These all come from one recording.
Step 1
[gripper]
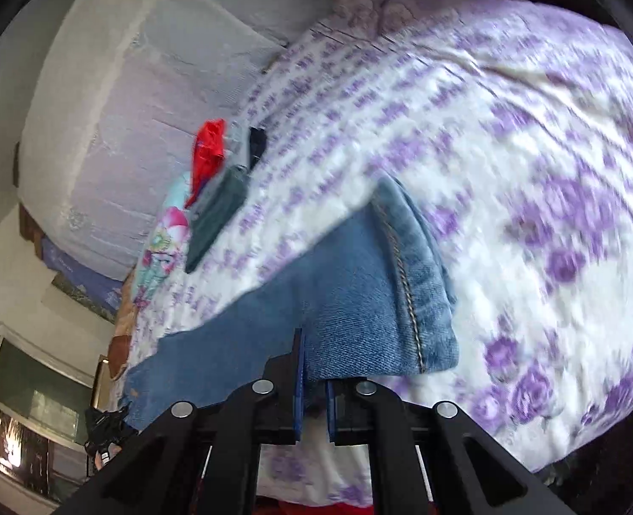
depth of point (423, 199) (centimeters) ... 16.1
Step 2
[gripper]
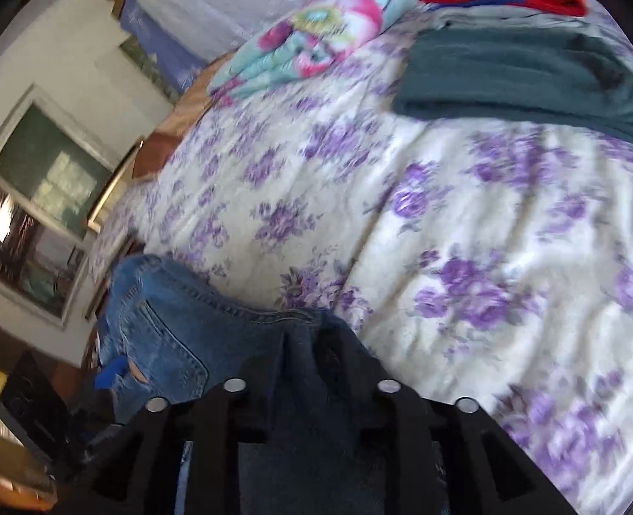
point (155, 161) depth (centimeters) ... 57.4
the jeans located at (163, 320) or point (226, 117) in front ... jeans located at (163, 320)
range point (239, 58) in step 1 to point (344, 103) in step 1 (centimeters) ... 51.9
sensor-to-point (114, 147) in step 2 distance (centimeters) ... 114.2
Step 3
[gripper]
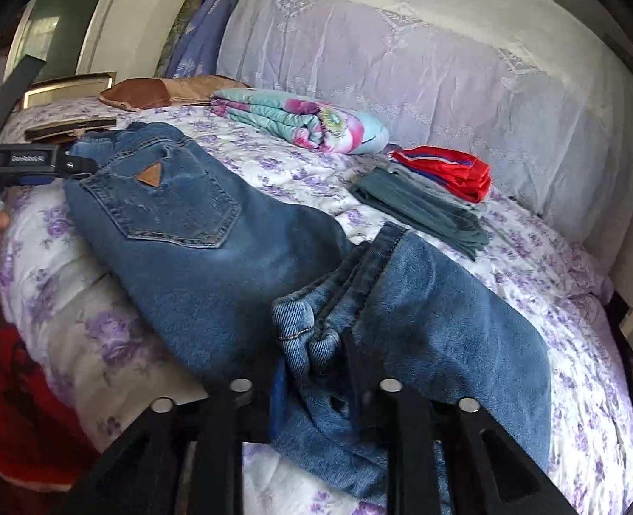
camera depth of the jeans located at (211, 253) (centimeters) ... 14.6
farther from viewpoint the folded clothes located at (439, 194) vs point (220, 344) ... folded clothes located at (439, 194)
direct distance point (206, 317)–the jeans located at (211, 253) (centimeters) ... 4.7
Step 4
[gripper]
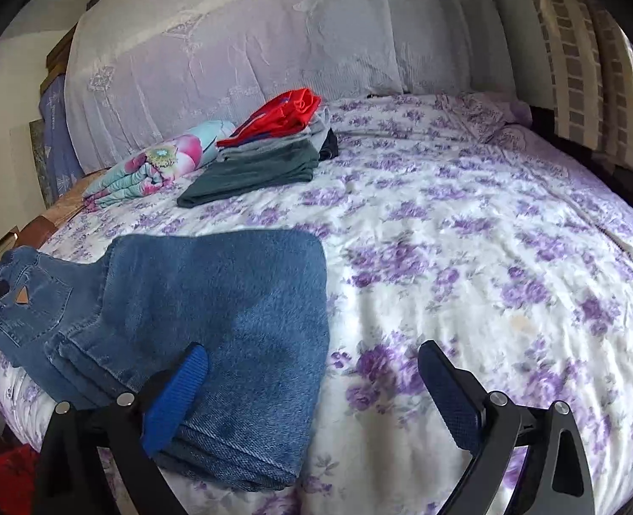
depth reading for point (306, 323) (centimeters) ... 12.7
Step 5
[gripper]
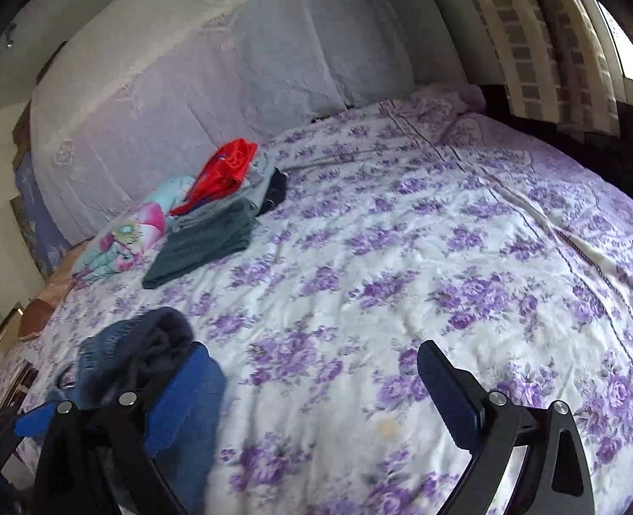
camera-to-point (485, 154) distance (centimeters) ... 43.4
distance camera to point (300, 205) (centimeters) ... 49.2
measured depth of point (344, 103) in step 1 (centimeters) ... 37.9
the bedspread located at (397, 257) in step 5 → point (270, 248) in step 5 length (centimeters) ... 19.0
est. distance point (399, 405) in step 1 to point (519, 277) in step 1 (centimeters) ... 8.1
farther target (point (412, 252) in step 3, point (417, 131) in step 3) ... point (417, 131) in step 3
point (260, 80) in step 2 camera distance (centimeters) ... 40.8
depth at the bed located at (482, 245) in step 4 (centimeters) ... 18.9
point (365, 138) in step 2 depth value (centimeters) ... 19.7
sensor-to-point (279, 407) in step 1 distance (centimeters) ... 6.9
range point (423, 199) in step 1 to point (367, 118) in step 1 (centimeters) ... 18.8
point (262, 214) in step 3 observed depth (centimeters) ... 20.0
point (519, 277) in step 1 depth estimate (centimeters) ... 9.2
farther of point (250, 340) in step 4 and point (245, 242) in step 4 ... point (245, 242) in step 4
